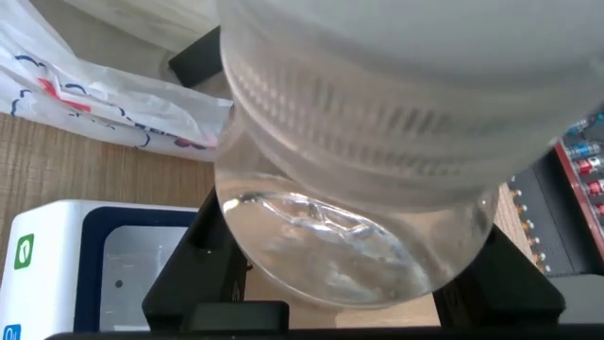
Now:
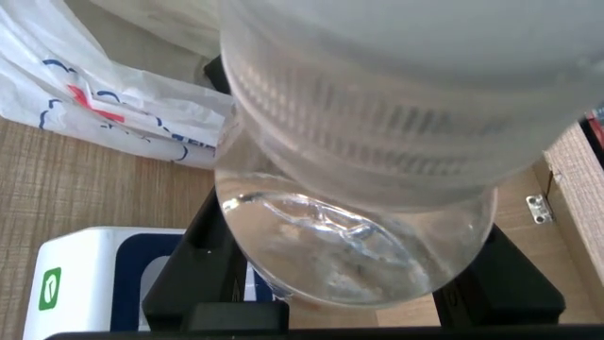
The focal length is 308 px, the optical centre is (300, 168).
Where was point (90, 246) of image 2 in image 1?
[59, 216]
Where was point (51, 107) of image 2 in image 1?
[22, 96]
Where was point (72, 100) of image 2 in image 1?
[41, 91]
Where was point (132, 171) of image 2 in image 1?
[98, 155]
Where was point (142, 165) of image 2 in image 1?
[108, 150]
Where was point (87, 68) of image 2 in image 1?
[55, 63]
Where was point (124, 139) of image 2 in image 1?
[90, 126]
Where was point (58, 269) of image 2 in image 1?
[32, 235]
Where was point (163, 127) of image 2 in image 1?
[126, 116]
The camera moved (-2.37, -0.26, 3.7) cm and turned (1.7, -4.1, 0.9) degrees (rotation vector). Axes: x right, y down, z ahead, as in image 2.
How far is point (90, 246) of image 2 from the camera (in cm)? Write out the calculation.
Same point in image 1: (59, 216)
Lens distortion: small
With the camera's turn undone = (59, 216) rotated by (-1.7, 4.1, -0.9) degrees = (92, 226)
Parallax in y = 226 − 246 = -20 px
Pixels from centre = 226 − 168 = 58 px
Depth = (focal length × move down − pixels from centre × move ahead) / parallax = (308 × (-0.26) − 58 × 3.7) / (-20) = (-80.08 − 214.6) / (-20) = -294.68 / (-20) = 14.7 cm
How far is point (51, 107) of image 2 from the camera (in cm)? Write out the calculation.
Same point in image 1: (22, 96)
Lens distortion: small
With the camera's turn undone = (22, 96) rotated by (-1.7, 4.1, -0.9) degrees = (60, 113)
Parallax in x = 60 − 51 = 9 px, too small to triangulate
Estimated depth ≈ 17.3 cm
